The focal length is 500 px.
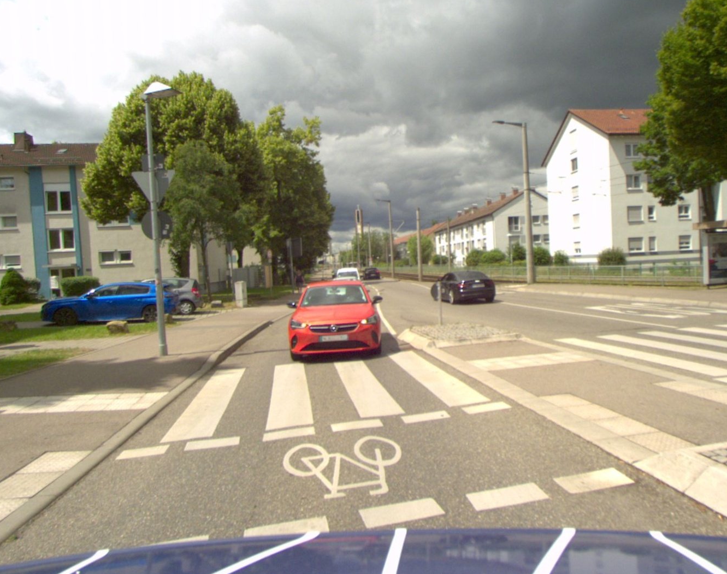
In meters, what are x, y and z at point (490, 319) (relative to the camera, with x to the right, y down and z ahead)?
(3.88, 0.97, 14.62)

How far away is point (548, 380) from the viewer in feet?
21.8

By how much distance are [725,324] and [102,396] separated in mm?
12833

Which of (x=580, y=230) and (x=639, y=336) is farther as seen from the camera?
(x=580, y=230)

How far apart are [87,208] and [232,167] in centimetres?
1000

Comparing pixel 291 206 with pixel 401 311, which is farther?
pixel 291 206

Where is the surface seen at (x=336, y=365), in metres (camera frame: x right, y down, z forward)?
(-0.43, 1.43, 9.16)

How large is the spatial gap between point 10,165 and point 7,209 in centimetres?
297

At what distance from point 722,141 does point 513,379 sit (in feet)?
48.1

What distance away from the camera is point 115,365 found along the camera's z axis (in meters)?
9.95

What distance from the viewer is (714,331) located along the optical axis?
10.2m

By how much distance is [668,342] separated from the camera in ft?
30.8

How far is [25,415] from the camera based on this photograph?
665cm

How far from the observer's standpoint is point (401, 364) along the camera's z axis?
8.71 meters

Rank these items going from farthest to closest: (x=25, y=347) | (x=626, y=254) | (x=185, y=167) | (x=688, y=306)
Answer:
(x=626, y=254) > (x=185, y=167) > (x=688, y=306) > (x=25, y=347)

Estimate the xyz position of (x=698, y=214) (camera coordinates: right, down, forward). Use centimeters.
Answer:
(2949, -634, 4110)

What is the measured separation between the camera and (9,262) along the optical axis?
35534 mm

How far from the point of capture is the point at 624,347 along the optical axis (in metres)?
9.00

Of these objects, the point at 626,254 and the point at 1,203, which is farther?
the point at 626,254

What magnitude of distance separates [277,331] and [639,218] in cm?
3729

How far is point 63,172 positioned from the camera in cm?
3518

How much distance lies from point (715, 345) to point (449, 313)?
9109 millimetres

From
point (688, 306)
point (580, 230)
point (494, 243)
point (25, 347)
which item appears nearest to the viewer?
point (25, 347)
